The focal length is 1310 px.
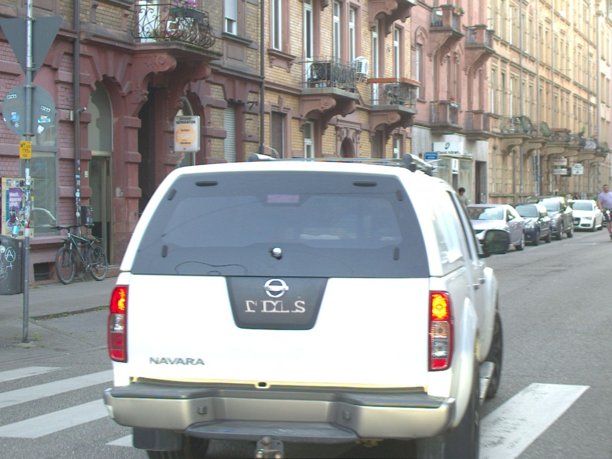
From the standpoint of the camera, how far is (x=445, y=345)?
6.12 meters

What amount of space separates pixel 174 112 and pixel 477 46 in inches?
1152

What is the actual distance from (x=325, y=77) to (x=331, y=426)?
31390mm

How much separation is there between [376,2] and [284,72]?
28.2 feet

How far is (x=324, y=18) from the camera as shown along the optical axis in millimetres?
37141

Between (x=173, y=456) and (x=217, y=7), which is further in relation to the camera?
(x=217, y=7)

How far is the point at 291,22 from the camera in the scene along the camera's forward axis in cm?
3479

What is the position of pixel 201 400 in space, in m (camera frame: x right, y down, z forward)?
(-0.50, 0.81, 6.23)

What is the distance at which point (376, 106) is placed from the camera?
1610 inches

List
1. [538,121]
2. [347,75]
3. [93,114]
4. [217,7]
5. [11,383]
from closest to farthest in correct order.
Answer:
1. [11,383]
2. [93,114]
3. [217,7]
4. [347,75]
5. [538,121]

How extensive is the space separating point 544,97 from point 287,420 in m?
66.3

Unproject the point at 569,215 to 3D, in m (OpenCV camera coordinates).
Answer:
(9.76, -0.49, 48.49)

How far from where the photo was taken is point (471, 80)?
177ft

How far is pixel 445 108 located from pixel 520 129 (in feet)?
45.9

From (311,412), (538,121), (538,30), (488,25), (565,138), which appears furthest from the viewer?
(565,138)

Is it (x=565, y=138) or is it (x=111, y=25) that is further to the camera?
(x=565, y=138)

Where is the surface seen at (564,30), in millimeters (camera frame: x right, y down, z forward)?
(15178, -11592, 76860)

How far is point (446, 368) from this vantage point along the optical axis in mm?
6089

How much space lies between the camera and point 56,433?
8.58 metres

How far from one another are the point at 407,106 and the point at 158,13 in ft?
51.7

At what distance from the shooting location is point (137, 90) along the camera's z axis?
84.6ft

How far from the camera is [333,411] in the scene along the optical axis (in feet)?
20.2

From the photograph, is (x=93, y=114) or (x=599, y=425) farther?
(x=93, y=114)
